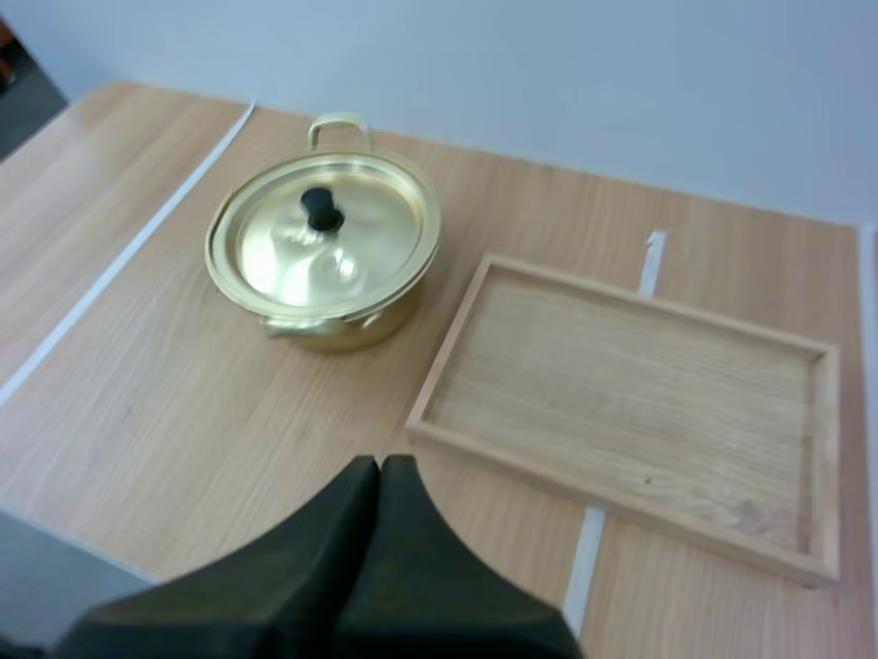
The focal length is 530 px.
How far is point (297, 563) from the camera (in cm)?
6.7
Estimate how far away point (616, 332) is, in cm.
38.8
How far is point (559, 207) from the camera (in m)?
0.467
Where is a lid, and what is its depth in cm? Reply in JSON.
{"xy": [327, 234], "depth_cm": 36.9}
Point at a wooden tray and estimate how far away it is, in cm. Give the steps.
Position in the image: (672, 415)
Edge pixels: (447, 334), (837, 471)
Size in pixels = √((837 - 447)² + (471 - 334)²) = 413 px
Real size ≈ 25.8 cm
Depth = focal length × real size / size in pixels = 530 × 25.8 / 413 = 33.1 cm
